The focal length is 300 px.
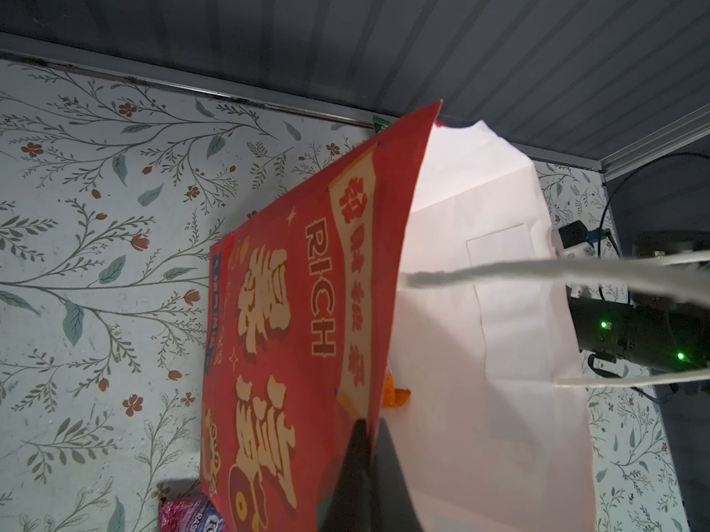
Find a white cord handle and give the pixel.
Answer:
(588, 272)

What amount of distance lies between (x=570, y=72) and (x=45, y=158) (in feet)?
2.15

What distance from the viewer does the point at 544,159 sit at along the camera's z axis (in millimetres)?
569

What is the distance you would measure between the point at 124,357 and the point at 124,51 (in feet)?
1.08

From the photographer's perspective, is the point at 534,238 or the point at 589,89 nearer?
the point at 534,238

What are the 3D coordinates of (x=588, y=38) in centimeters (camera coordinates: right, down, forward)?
(30.5, -27.8, 37.3)

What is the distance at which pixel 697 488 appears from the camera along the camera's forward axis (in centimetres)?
53.5

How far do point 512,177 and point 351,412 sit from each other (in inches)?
7.25

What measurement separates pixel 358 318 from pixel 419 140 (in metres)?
0.05

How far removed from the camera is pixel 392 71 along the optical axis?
407 mm

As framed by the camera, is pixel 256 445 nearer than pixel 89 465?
Yes

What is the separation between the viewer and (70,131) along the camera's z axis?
1.060 feet

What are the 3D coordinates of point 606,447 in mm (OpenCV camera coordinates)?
(413, 278, 468)

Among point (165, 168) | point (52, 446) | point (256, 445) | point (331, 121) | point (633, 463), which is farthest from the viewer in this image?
point (633, 463)

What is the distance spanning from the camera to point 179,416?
0.30 metres

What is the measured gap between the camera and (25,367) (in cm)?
27.5

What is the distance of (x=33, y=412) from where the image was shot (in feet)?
0.89

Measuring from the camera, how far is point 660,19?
352mm
